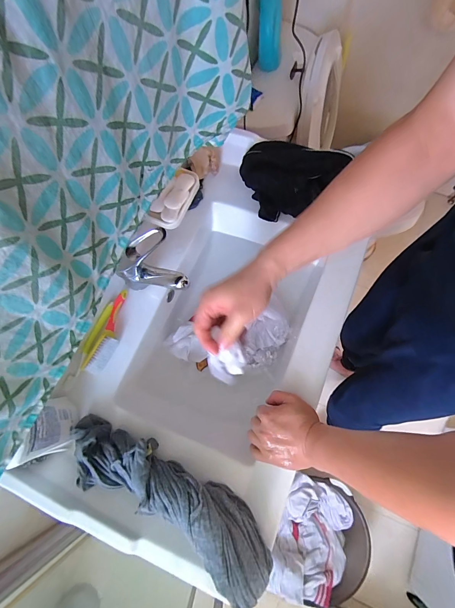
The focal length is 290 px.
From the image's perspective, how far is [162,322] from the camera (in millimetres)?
642

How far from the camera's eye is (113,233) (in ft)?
1.037

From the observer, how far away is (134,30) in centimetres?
22.9

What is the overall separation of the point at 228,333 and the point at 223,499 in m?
0.274

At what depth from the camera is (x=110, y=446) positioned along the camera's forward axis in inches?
18.99

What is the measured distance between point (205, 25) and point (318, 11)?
3.398ft

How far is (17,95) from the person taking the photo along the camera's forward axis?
0.586ft

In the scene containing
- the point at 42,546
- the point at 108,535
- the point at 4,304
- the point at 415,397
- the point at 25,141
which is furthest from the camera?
the point at 42,546

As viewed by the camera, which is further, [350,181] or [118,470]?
[118,470]

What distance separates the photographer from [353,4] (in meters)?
1.093

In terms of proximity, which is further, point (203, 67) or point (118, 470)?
point (118, 470)

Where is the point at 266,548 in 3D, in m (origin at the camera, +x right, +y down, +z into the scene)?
(0.057, 0.355, 0.428)

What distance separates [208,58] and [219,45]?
1.5cm

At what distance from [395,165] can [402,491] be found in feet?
1.076

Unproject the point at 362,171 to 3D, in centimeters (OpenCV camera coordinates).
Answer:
(15.8, -15.5, 34.5)

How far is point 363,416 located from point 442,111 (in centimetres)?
65.7

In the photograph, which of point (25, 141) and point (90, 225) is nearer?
point (25, 141)

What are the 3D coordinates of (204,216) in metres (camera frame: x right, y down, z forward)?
(-0.054, -0.204, 0.685)

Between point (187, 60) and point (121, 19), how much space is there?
0.089 metres

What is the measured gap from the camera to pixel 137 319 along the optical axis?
23.57 inches

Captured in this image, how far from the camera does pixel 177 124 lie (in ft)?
1.083

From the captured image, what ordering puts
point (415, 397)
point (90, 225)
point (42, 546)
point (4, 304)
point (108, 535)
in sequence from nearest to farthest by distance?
1. point (4, 304)
2. point (90, 225)
3. point (108, 535)
4. point (415, 397)
5. point (42, 546)

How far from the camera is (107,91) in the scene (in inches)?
9.26
